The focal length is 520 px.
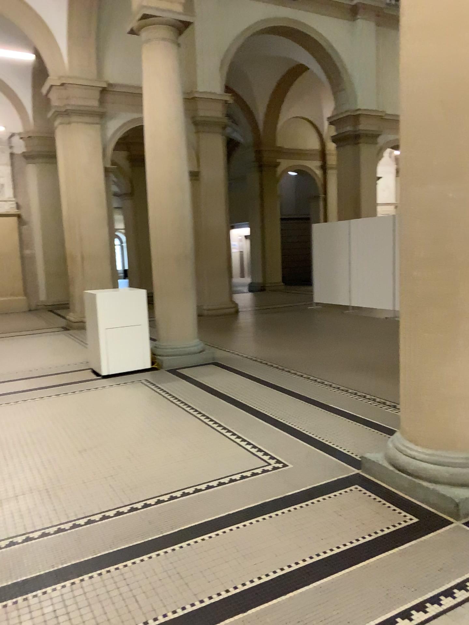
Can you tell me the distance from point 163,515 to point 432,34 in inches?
114

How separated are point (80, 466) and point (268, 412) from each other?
1634 millimetres

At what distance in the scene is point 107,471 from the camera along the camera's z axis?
11.3 ft

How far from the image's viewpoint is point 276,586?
2.21 m

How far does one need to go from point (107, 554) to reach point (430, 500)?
1.69m

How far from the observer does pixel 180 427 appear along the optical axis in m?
4.24

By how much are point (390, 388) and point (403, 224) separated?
7.36 ft

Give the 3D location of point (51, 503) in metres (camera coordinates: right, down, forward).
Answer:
(-1.08, 1.13, 3.06)

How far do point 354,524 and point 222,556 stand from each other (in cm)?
70

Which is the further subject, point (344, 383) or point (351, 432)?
point (344, 383)

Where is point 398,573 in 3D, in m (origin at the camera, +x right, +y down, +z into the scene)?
(0.70, 1.14, 2.25)

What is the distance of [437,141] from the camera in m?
2.69

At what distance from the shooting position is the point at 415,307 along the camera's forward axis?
9.38 ft

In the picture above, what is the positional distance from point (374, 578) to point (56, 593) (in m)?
1.36

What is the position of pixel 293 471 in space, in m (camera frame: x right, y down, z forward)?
(0.37, 1.02, 3.32)

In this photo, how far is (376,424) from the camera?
13.2 feet

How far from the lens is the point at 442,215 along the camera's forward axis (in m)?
2.74

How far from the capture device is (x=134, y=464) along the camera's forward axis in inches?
140

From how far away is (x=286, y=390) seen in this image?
4.99 m
